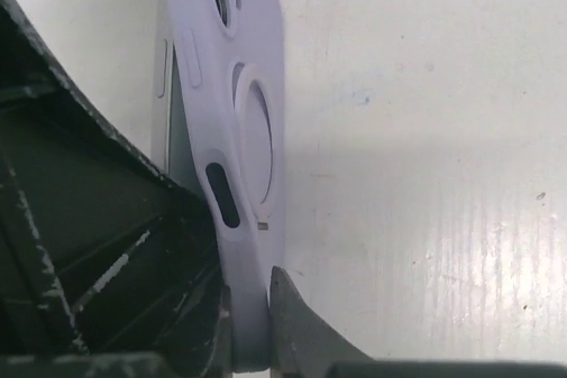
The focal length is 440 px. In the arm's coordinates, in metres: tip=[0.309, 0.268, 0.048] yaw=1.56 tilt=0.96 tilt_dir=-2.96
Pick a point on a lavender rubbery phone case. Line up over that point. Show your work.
Lavender rubbery phone case: at (209, 27)
Spot straight below the gripper: (281, 272)
Offset right in the image ~ -0.001 m
Offset up in the image ~ 0.068 m
Image right, in the arm's axes = (cos(yaw), sin(yaw)) = (cos(1.56), sin(1.56)) = (0.011, 1.000)
Image up, in the arm's axes = (-sin(yaw), cos(yaw)) = (-1.000, 0.011)
Move = offset right * image right + offset up * image up = -0.001 * (0.011, 1.000) + 0.068 * (-1.000, 0.011) = (-0.068, 0.000) m
Goal = tip + move = (0.309, 0.268) + (-0.068, 0.000) = (0.241, 0.268) m
Length of the move = sqrt((-0.068)**2 + 0.000**2) = 0.068 m
Already lined up (within 0.02 m)? 0.068 >= 0.02, so no
